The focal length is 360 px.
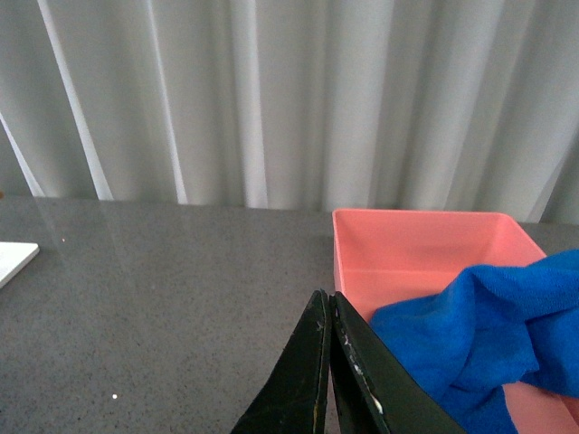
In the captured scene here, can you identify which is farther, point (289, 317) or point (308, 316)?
point (289, 317)

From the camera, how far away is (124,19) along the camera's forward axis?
0.576m

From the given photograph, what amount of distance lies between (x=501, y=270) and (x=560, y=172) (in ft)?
1.282

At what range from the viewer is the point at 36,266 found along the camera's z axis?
0.551 m

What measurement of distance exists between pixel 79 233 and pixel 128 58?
1.031 feet

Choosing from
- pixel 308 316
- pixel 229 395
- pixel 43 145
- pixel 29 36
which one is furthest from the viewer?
pixel 43 145

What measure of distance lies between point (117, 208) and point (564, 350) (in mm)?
714

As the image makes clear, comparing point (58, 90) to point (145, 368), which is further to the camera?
point (58, 90)

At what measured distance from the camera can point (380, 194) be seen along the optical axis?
2.323ft

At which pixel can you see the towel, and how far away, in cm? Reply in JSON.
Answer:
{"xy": [489, 335], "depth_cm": 38.6}

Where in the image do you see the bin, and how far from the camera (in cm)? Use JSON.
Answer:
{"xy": [399, 249], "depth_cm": 53.1}

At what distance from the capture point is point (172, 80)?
58.2 cm

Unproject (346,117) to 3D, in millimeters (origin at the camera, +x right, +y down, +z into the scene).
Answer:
(96, -174, 605)

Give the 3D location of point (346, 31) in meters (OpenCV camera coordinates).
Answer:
(0.084, -0.286, 0.538)

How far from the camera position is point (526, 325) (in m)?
0.394

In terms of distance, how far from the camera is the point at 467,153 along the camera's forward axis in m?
0.615

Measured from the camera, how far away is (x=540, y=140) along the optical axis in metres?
0.594

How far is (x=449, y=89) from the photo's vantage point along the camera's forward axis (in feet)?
1.830

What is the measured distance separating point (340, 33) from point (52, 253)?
57.3 cm
